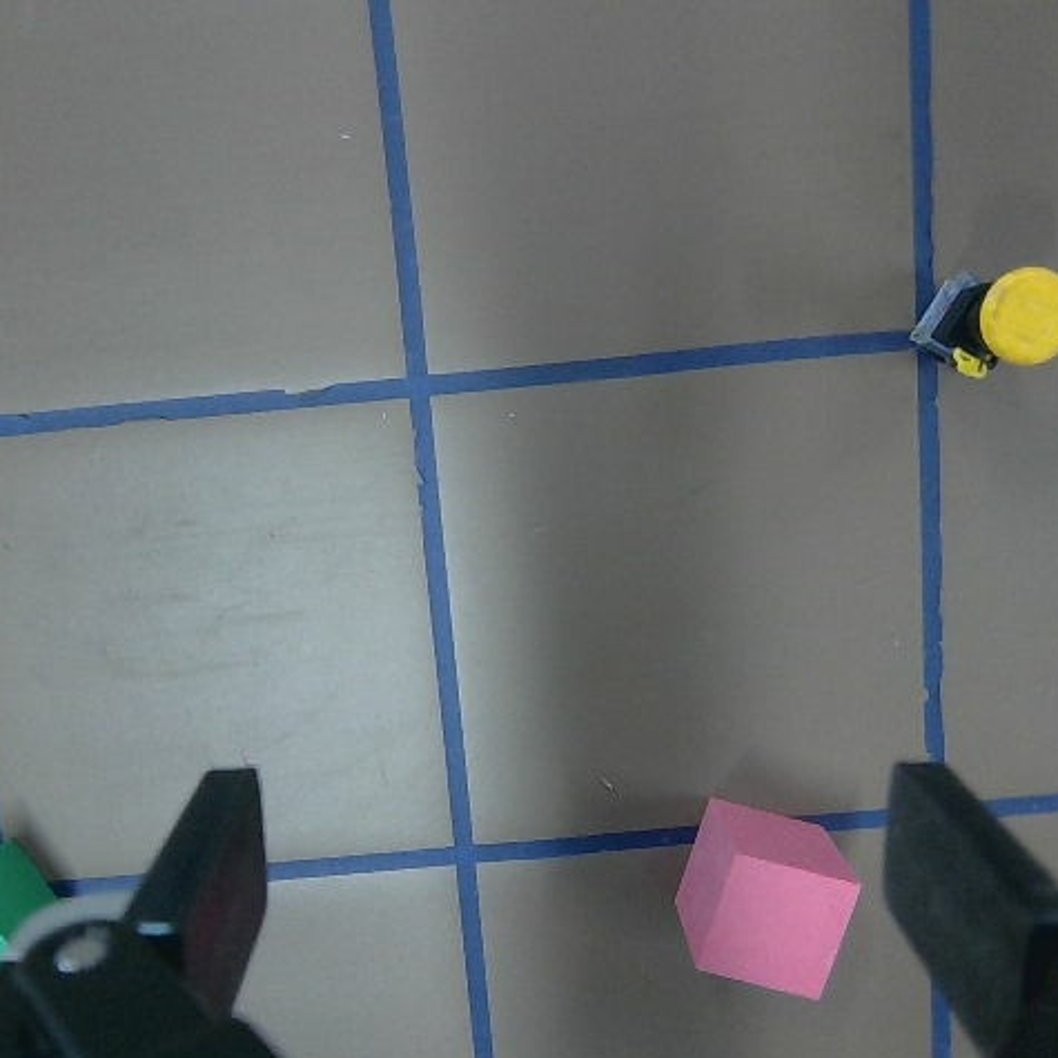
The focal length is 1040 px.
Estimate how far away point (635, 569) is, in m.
0.505
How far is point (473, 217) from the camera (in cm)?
47.8
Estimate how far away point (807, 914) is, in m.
0.468
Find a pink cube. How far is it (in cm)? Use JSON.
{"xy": [765, 903], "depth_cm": 46.7}
